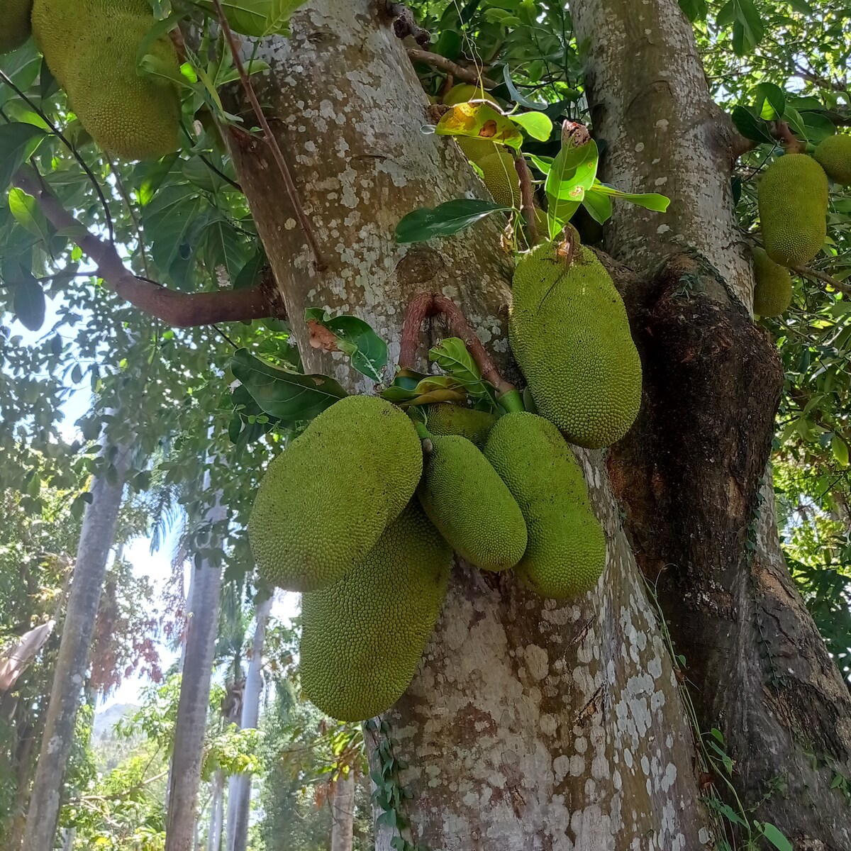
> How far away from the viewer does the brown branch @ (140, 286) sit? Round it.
2.1 m.
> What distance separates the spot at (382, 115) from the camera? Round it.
1.9 m.
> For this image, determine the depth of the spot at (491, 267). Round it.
1.9 m.
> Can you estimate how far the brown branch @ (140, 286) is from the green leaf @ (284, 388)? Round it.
0.6 m.
